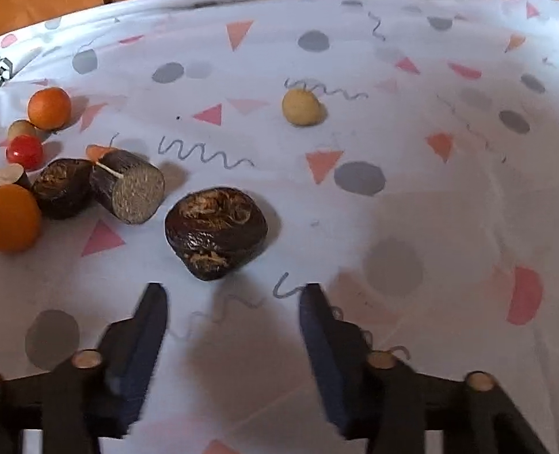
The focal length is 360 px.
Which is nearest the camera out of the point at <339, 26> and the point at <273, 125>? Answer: Out of the point at <339, 26> and the point at <273, 125>, closest to the camera is the point at <273, 125>.
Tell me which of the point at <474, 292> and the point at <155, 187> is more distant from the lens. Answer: Out of the point at <474, 292> and the point at <155, 187>, the one further from the camera is the point at <155, 187>.
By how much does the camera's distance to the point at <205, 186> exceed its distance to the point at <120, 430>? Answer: The additional distance from the camera to the point at <205, 186>, beyond the point at <120, 430>, is 13.6 cm.
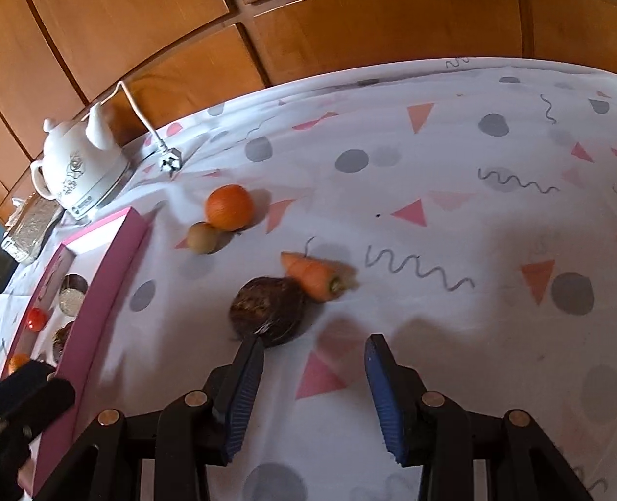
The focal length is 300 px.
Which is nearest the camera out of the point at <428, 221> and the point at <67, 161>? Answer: Out of the point at <428, 221> and the point at <67, 161>, closest to the camera is the point at <428, 221>.
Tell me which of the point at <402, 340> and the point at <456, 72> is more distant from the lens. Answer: Out of the point at <402, 340> and the point at <456, 72>, the one further from the camera is the point at <456, 72>.
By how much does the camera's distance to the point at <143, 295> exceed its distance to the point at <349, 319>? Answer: The additional distance from the camera to the point at <143, 295>, beyond the point at <349, 319>, is 6.3 cm.
